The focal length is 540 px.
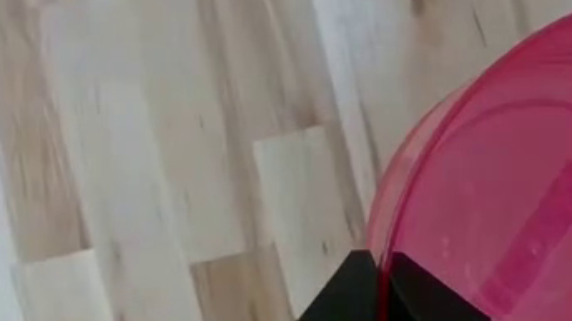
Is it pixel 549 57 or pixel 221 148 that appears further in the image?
pixel 221 148

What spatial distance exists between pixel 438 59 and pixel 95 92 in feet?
0.533

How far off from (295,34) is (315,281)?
0.117 metres

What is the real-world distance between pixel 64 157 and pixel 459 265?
0.668 ft

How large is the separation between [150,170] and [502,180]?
6.92 inches

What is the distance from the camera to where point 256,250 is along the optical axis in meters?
0.257

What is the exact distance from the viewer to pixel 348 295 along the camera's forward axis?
0.269ft

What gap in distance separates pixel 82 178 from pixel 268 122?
95mm

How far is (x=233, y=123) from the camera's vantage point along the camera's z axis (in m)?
0.259

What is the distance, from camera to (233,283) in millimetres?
259

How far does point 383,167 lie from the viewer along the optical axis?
9.85 inches

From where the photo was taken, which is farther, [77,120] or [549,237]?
[77,120]

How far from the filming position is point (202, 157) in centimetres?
26.1

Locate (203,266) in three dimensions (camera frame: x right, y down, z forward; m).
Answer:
(-0.039, 0.051, 0.261)

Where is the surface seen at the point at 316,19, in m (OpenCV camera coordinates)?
(0.015, -0.065, 0.253)

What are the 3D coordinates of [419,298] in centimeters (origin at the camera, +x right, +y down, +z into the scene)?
(2.1, 2.1, 8.0)

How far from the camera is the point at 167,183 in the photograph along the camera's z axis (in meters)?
0.263

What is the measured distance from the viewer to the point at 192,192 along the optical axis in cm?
26.1

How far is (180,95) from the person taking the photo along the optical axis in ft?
0.859

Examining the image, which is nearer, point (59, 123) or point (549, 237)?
point (549, 237)

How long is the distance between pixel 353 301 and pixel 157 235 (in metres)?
0.198
